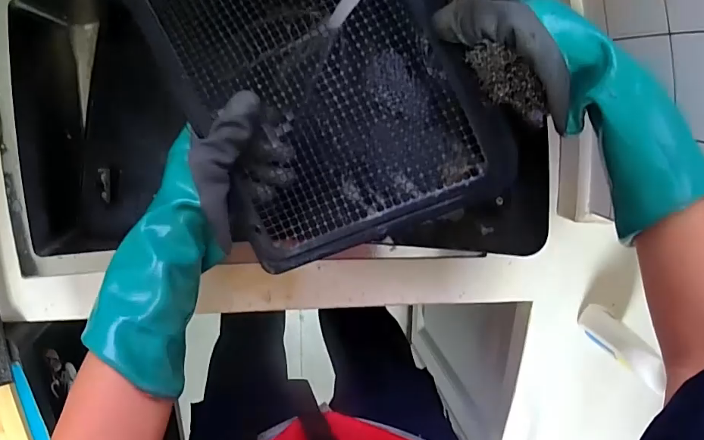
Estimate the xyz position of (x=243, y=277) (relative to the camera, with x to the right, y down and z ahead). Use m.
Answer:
(-0.130, 0.069, 0.548)

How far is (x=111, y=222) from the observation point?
22.20 inches

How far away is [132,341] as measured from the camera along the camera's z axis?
0.34 meters

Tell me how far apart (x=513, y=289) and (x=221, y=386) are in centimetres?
50.8

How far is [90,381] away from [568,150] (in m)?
0.58

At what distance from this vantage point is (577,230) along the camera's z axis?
0.58 metres

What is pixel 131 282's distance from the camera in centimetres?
36.1

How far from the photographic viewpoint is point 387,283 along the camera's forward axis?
0.56m

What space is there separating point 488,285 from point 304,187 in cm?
28.8

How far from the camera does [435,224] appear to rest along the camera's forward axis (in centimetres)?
49.1

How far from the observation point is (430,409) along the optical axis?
682 mm

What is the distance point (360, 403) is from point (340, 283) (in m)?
0.24

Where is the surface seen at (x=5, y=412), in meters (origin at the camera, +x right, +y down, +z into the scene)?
(-0.443, 0.236, 0.441)

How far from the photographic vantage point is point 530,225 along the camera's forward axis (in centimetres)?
46.9

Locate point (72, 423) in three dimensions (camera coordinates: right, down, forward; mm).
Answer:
(-214, 154, 289)

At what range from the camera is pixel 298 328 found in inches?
52.61
